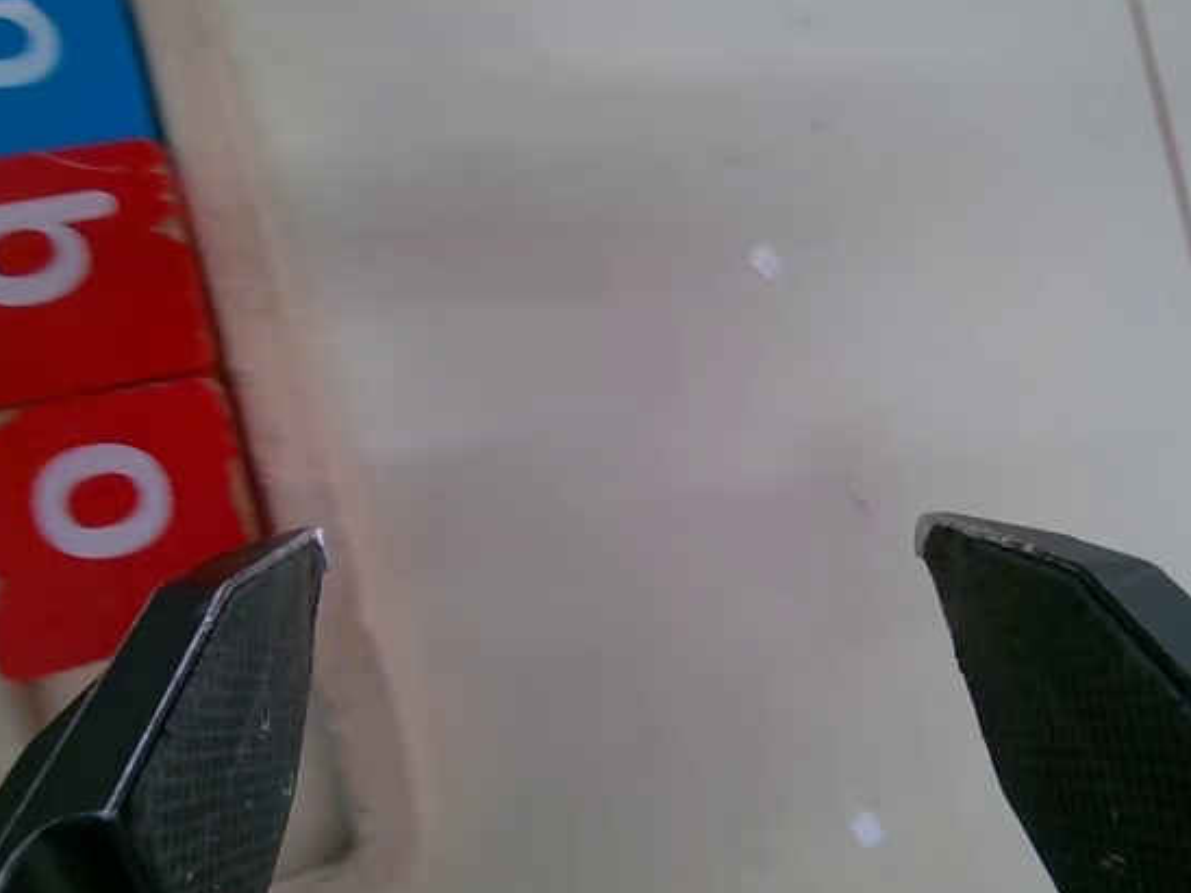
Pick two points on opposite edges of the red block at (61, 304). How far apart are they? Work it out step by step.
Actual size: about 3.1 cm
Edges: (34, 154), (77, 392)
Size in the image = sqrt((77 - 34)^2 + (392 - 154)^2) = 242 px
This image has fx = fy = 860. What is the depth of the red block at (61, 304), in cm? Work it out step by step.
Depth = focal length * actual size / size in the image = 860 * 3.1 / 242 = 11.0 cm
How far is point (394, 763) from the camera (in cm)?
10.8
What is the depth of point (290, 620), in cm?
9.1
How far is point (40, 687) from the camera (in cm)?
9.7
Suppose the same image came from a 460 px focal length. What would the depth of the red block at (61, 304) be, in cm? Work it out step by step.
Depth = focal length * actual size / size in the image = 460 * 3.1 / 242 = 5.9 cm
